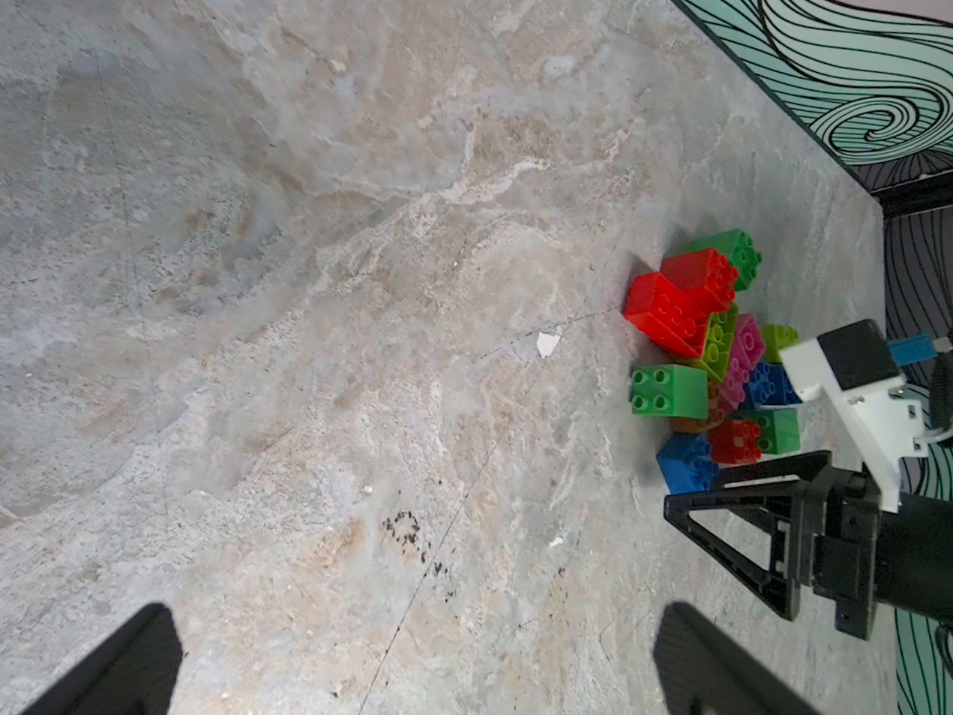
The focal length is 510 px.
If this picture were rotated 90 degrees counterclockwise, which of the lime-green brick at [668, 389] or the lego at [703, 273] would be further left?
The lego.

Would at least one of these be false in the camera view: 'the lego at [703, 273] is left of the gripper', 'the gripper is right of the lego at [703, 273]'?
Yes.

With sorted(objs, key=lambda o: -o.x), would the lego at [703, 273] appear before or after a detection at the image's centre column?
Before.

